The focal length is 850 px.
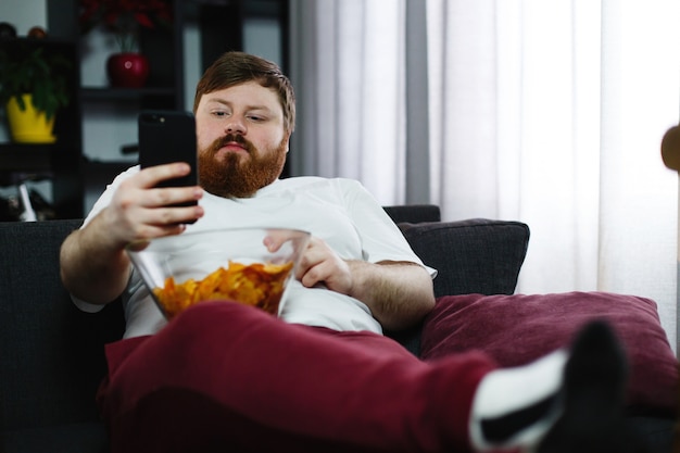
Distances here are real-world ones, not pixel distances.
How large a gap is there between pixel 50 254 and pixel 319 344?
81 cm

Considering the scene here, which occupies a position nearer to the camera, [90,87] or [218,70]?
[218,70]

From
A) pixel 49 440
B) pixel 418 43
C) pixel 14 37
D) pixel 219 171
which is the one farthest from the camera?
pixel 14 37

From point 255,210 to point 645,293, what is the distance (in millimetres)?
826

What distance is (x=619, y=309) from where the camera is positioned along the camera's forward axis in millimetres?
1369

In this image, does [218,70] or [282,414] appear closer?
[282,414]

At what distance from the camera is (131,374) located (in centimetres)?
108

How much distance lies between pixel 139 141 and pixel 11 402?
1.76 feet

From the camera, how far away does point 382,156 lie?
9.67ft

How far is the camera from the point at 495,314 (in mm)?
1451

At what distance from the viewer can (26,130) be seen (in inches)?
133

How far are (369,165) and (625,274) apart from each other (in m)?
1.35

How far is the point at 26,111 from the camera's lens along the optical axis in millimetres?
3344

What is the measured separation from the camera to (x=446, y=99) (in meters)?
2.46

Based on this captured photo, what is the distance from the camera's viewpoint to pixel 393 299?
60.6 inches

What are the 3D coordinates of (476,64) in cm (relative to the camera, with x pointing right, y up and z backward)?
(38, 45, -235)

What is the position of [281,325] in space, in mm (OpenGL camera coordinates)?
(-65, -111, -952)

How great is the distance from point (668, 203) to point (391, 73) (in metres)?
1.37

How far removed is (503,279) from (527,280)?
400mm

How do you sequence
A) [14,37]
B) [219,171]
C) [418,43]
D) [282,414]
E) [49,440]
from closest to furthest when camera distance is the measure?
[282,414] < [49,440] < [219,171] < [418,43] < [14,37]

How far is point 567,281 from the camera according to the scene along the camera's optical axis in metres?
2.03

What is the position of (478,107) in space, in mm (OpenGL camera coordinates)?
(384, 331, -2355)
